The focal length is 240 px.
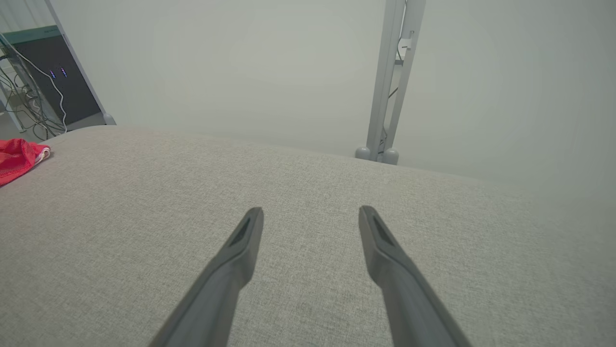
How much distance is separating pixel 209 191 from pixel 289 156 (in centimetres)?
13.3

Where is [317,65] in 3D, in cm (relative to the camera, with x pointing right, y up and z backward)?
(2.3, 29.7, -55.3)

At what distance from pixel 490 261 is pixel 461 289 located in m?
0.048

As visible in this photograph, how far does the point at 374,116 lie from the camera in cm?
58.8

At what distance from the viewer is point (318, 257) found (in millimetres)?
208

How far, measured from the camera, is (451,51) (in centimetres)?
46.0

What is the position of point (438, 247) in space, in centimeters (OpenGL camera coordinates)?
(12.1, -5.0, -21.7)

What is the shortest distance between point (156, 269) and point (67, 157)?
1.104ft

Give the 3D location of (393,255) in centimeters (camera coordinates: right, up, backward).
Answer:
(2.8, -2.0, -7.8)

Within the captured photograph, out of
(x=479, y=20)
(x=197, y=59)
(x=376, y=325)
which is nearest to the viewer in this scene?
(x=376, y=325)

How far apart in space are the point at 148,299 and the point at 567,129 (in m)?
0.748

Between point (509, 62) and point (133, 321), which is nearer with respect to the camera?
point (133, 321)

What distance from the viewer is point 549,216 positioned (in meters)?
0.259

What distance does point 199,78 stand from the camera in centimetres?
67.6

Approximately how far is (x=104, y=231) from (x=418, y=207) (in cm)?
33.1

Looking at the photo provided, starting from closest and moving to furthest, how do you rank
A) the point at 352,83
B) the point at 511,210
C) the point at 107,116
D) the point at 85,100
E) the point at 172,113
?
the point at 511,210 < the point at 352,83 < the point at 172,113 < the point at 107,116 < the point at 85,100

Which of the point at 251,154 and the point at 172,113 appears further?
the point at 172,113

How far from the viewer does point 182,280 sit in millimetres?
192

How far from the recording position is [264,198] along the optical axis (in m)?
0.273

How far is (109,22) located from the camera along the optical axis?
2.151ft

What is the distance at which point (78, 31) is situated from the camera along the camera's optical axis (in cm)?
70.3

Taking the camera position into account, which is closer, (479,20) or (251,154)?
(251,154)

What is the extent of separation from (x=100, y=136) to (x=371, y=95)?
0.572 m
